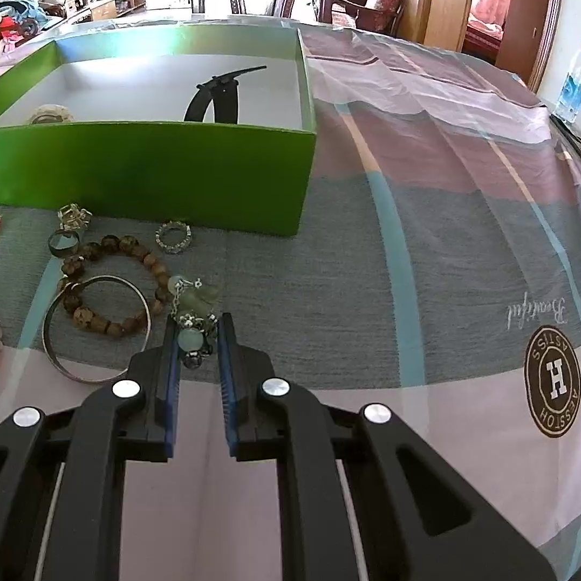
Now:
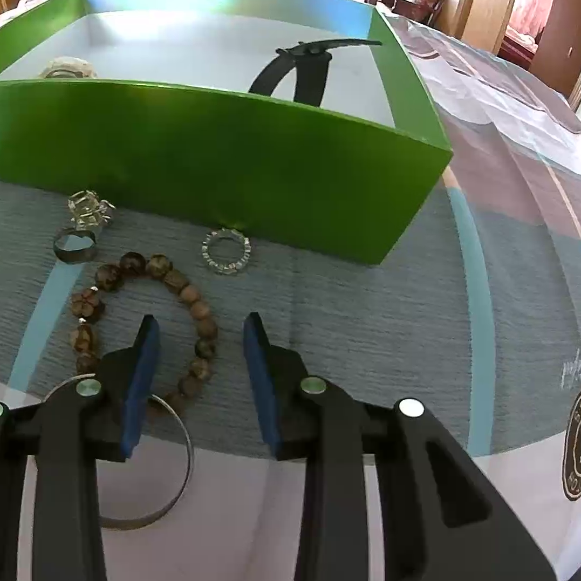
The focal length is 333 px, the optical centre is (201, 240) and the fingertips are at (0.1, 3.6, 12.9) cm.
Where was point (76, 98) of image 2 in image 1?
[60, 139]
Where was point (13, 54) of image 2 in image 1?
[4, 103]
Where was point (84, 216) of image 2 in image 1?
[70, 221]
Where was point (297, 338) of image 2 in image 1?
[229, 293]
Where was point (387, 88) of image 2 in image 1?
[300, 99]
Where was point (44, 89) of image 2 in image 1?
[35, 132]
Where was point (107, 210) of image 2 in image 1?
[86, 216]
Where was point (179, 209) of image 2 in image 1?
[139, 210]
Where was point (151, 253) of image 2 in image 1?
[122, 235]
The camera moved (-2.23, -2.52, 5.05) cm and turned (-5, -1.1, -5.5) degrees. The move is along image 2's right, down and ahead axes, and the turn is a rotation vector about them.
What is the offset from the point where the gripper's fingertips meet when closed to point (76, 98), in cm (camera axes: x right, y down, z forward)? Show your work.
In image 1: (60, 139)
Lens distortion: too large to triangulate
Estimated depth ≈ 11.1 cm
Right of the camera ≈ -4.7 cm
Down from the camera ≈ -5.3 cm
From the fingertips = (right, down, depth) - fingertips = (-4.7, -5.3, 11.1) - (0.1, 3.6, 12.9) = (-4.8, -8.9, -1.8) cm
Is that point where the fingertips would close? no
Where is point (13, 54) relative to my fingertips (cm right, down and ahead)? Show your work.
In image 1: (4, 103)
Lens distortion: too large to triangulate
Estimated depth ≈ 20.4 cm
Right of the camera ≈ -15.0 cm
Down from the camera ≈ -14.9 cm
From the fingertips = (right, down, depth) - fingertips = (-15.0, -14.9, 20.4) - (0.1, 3.6, 12.9) = (-15.1, -18.5, 7.5) cm
Is that point where the fingertips would close? no
